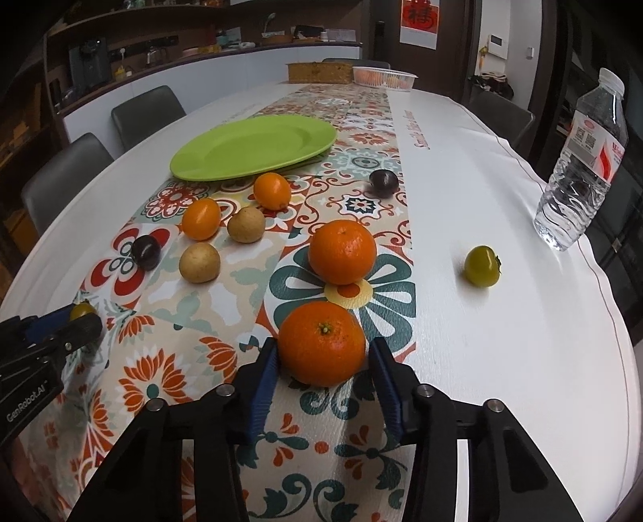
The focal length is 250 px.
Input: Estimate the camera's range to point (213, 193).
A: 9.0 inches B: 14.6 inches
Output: A
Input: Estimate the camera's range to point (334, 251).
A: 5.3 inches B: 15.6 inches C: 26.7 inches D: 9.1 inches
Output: A
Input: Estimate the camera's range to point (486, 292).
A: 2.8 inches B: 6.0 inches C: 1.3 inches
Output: B
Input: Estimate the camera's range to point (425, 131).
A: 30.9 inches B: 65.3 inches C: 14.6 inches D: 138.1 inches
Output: C
